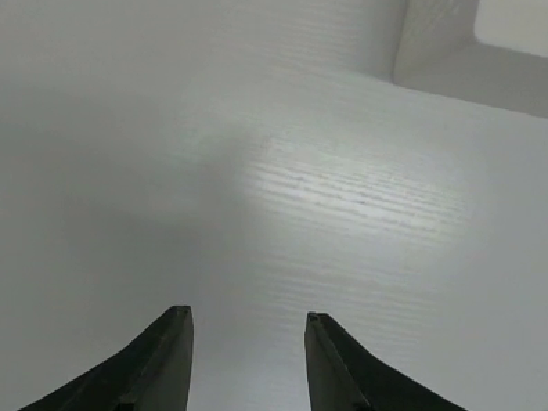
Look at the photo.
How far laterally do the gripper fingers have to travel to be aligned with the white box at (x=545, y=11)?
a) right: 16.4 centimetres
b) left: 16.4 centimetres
a
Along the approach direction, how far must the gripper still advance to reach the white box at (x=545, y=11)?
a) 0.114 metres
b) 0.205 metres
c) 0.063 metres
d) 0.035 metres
b
